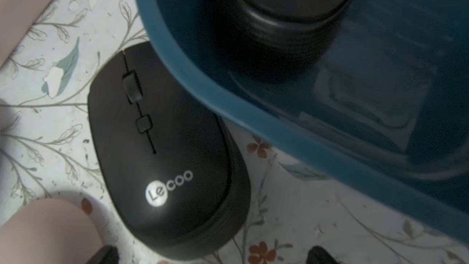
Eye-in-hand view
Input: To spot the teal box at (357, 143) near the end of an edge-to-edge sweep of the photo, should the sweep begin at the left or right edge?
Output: left
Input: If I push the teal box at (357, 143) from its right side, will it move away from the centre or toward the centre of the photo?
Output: toward the centre
